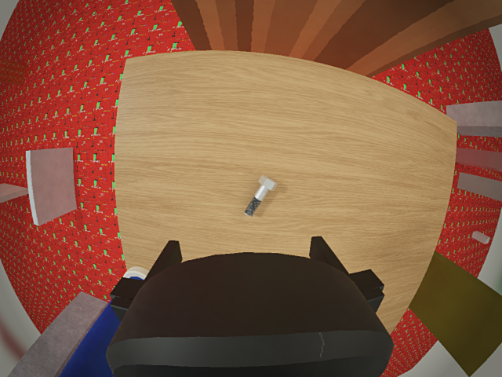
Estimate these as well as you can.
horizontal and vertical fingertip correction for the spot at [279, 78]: Right by 0.059 m, then up by 0.167 m.
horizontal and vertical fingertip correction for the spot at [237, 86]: Left by 0.009 m, then up by 0.152 m.
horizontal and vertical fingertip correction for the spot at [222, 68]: Left by 0.034 m, then up by 0.185 m.
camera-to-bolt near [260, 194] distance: 0.299 m.
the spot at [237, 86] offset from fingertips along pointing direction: 0.214 m.
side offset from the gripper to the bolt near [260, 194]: Right by 0.026 m.
